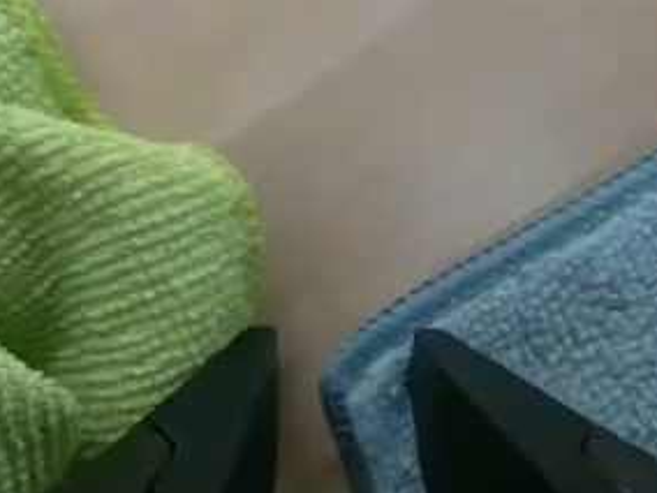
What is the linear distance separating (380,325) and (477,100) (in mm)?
37

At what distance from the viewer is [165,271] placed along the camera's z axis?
0.083m

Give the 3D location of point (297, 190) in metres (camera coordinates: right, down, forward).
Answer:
(-0.005, -0.008, 0.110)

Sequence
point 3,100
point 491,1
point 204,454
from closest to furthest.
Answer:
point 204,454
point 3,100
point 491,1

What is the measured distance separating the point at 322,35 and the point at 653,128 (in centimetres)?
5.4

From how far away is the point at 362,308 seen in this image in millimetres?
111

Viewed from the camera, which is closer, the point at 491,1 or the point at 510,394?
the point at 510,394

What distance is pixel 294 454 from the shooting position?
0.357 feet

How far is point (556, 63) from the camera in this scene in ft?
0.386

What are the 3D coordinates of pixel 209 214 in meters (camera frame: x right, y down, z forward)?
(-0.013, -0.004, 0.084)

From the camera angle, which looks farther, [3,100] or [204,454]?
[3,100]

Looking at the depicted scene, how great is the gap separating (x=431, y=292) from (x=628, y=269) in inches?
1.11

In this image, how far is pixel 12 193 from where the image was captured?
0.272ft

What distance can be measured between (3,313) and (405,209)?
58mm

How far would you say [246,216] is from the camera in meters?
0.089

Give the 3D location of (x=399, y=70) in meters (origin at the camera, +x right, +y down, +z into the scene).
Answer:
(0.011, -0.027, 0.114)

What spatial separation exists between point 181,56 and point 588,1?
6.4 cm

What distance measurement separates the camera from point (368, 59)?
0.113 m

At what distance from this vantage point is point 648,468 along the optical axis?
67 mm

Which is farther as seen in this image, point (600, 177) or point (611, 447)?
point (600, 177)

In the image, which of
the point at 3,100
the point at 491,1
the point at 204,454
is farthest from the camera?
the point at 491,1

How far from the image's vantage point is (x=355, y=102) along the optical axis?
11.2cm

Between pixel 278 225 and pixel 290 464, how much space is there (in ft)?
0.113
